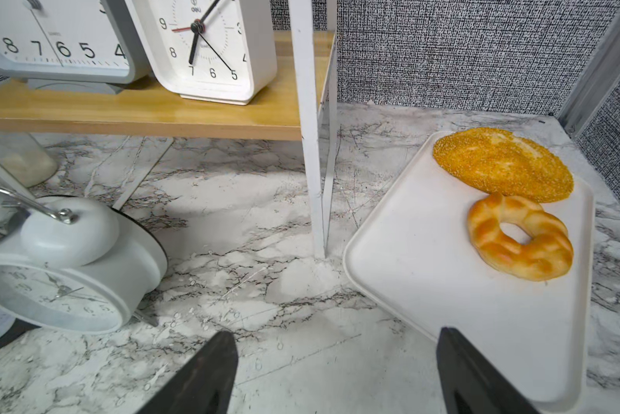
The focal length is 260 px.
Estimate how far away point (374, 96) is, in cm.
55.2
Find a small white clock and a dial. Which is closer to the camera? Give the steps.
Small white clock: at (202, 14), depth ~ 16.7 cm
Dial: at (51, 32), depth ~ 20.0 cm
Comparison: 16.7 < 20.0
Closer to the camera: small white clock
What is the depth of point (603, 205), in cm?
34.6
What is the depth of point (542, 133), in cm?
44.8
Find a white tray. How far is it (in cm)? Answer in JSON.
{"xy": [414, 264], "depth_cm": 29.1}
